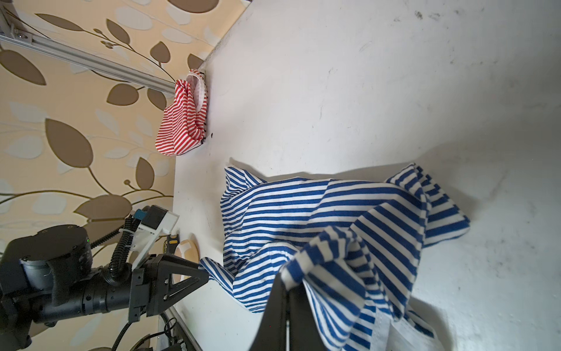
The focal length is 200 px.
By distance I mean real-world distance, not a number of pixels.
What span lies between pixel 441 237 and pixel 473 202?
0.03 m

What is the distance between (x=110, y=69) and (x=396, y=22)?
0.87m

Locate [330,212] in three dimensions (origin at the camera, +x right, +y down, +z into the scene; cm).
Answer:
(4.7, 4.1, 21.0)

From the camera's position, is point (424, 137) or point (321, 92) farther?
point (321, 92)

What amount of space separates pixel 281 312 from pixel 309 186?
0.599 ft

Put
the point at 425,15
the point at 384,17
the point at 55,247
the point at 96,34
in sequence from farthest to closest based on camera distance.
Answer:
the point at 96,34 > the point at 55,247 > the point at 384,17 > the point at 425,15

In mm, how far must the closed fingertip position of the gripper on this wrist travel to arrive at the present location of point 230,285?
273

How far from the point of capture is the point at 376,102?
0.20 metres

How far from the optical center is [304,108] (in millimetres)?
272

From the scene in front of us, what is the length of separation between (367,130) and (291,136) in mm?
113

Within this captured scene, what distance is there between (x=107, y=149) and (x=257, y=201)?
0.68 meters

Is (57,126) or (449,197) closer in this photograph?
(449,197)

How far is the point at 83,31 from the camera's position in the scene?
538mm

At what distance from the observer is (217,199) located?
449 mm

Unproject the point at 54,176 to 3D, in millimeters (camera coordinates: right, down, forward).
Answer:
(-687, 15, 578)

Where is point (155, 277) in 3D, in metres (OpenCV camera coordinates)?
(-0.202, 0.152, 0.300)

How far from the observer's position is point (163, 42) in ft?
1.87

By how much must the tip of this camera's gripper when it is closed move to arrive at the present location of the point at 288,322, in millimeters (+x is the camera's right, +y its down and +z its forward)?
(2, 0, -25)

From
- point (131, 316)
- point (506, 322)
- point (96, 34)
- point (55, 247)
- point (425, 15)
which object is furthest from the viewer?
point (96, 34)

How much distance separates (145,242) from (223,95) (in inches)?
12.94

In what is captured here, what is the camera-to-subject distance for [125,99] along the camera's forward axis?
0.71 m

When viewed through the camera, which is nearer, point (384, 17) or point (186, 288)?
point (384, 17)

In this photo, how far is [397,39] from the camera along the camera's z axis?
19.0cm

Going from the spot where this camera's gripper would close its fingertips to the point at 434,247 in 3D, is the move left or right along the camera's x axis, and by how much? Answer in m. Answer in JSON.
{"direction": "right", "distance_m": 0.119}

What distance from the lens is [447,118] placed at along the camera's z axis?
0.16 m

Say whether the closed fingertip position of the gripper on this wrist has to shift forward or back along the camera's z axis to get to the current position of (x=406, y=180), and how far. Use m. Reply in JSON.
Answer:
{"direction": "forward", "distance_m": 0.069}

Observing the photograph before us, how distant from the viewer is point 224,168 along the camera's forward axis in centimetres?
43.4
